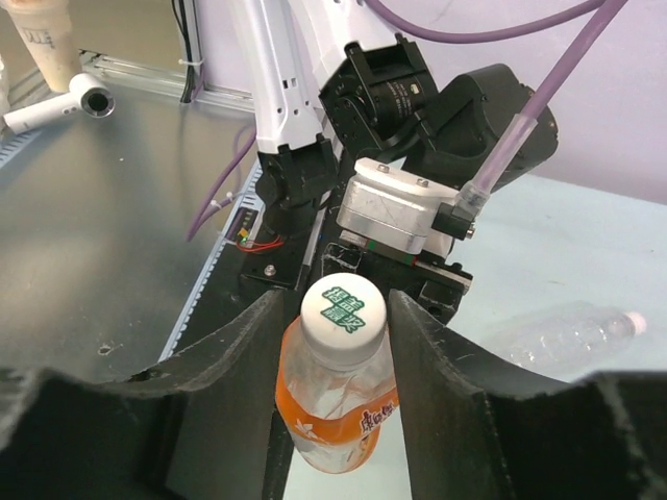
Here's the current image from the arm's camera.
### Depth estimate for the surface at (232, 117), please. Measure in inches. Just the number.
28.8

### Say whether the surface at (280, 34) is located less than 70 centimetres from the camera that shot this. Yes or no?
Yes.

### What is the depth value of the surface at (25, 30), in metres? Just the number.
0.607

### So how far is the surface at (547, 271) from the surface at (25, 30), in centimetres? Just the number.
85.7

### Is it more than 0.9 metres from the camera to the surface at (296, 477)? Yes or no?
No.

